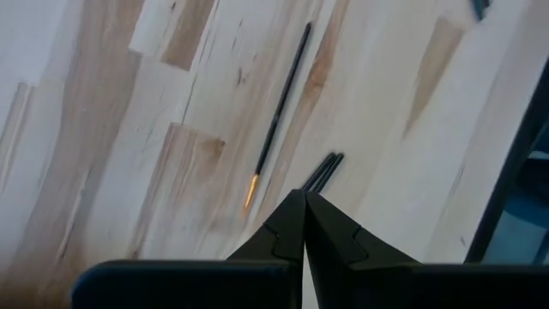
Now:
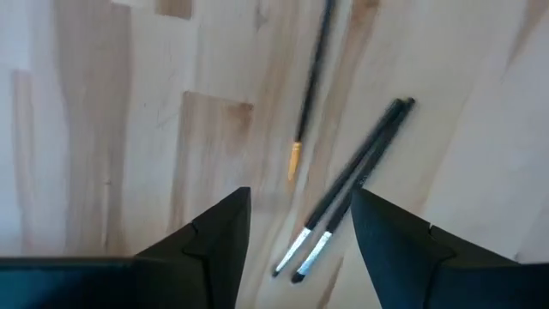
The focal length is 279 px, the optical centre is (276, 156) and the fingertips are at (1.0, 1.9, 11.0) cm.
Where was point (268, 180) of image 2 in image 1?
[227, 205]
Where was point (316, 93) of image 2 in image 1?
[274, 139]
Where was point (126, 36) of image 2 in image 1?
[133, 74]
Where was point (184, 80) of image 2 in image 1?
[174, 114]
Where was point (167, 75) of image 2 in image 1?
[160, 109]
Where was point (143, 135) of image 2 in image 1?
[127, 154]
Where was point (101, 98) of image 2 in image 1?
[97, 118]
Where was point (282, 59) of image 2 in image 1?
[252, 111]
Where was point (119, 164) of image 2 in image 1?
[98, 176]
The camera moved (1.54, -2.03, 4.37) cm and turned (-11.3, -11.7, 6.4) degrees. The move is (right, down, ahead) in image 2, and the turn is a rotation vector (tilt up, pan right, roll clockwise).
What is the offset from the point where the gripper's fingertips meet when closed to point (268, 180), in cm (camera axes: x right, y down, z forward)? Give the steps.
Same point in image 1: (227, 205)
Lens distortion: small
Without the rotation = (227, 205) rotated by (11.3, 11.7, -6.4) degrees = (287, 151)
Shift in y = 151 - 180 = -29 px
Pixels from centre = 151 - 156 = -5 px
Depth = (focal length * move down - pixels from centre * move ahead) / shift = (279 * (-2.03) - (-5) * 4.37) / (-29) = (-566.37 - (-21.85)) / (-29) = -544.52 / (-29) = 18.8 cm
Right of the camera = (x - centre x) * depth / focal length = (268 - 276) * 18.8 / 279 = -0.5 cm
Down from the camera = (y - centre y) * depth / focal length = (180 - 156) * 18.8 / 279 = 1.6 cm
Offset = (right, down, depth) - fingertips = (-0.5, 1.6, 18.8) - (1.0, 1.9, 11.0) = (-1.5, -0.3, 7.8) cm
Would closing now pinch that exact spot? no
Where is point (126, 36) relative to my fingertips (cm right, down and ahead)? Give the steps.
Same point in image 1: (133, 74)
Lens distortion: small
Without the rotation = (133, 74) rotated by (11.3, 11.7, -6.4) degrees = (181, 33)
Shift in x = 181 - 126 = 55 px
Pixels from centre = 181 - 276 = -95 px
Depth = (focal length * move right - pixels from centre * move ahead) / shift = (279 * 1.54 - (-95) * 4.37) / 55 = (429.66 - (-415.15)) / 55 = 844.81 / 55 = 15.4 cm
Right of the camera = (x - centre x) * depth / focal length = (126 - 276) * 15.4 / 279 = -8.3 cm
Down from the camera = (y - centre y) * depth / focal length = (36 - 156) * 15.4 / 279 = -6.6 cm
Offset = (right, down, depth) - fingertips = (-8.3, -6.6, 15.4) - (1.0, 1.9, 11.0) = (-9.3, -8.5, 4.4) cm
Would closing now pinch that exact spot? no
